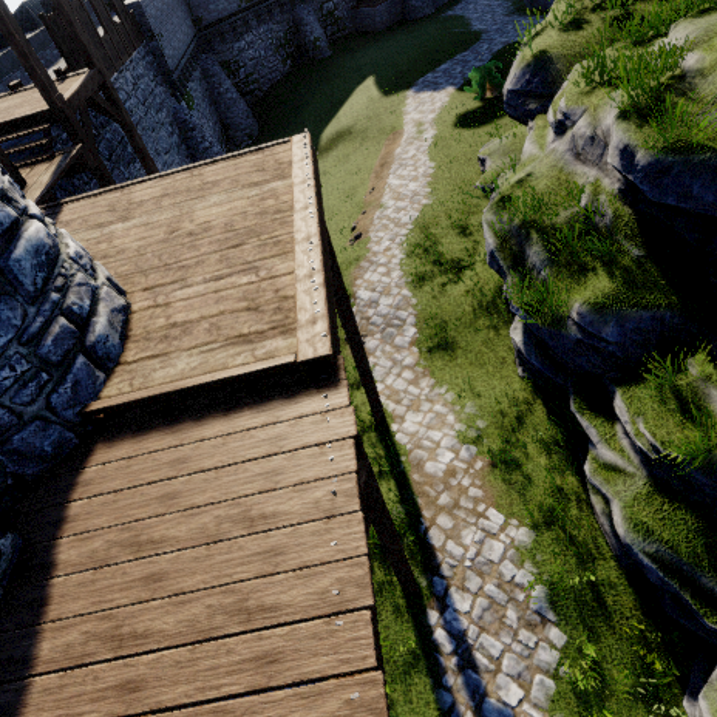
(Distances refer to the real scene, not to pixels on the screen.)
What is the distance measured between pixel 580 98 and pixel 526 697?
32.7ft

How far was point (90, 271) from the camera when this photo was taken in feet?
17.0

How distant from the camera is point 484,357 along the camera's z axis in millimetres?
11373

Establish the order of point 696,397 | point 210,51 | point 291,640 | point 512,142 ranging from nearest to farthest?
point 291,640, point 696,397, point 512,142, point 210,51

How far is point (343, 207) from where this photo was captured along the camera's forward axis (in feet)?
63.9

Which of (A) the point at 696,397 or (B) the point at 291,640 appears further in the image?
(A) the point at 696,397

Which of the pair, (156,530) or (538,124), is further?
(538,124)

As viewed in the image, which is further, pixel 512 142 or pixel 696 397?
pixel 512 142

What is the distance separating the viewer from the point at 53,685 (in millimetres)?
3074

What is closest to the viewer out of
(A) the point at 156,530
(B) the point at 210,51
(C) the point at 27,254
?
(A) the point at 156,530

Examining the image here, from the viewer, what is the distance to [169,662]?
3.01 meters

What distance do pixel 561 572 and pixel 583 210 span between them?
5780 mm

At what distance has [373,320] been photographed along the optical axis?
44.3ft

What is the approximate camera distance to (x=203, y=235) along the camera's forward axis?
6334 millimetres

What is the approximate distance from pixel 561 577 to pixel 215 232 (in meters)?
7.34

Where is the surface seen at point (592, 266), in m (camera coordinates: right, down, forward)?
(3.77, -1.49, 7.90)

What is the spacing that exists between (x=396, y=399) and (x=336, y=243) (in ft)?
25.8

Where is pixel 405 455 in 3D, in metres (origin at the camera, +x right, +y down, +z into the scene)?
(0.98, 1.98, 10.28)

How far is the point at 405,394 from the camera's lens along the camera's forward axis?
1155cm

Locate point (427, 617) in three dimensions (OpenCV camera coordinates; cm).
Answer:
(112, 420, 814)

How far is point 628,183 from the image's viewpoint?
7.82 m

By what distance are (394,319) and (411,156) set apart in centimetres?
910

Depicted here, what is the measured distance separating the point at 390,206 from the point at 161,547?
15.1 metres
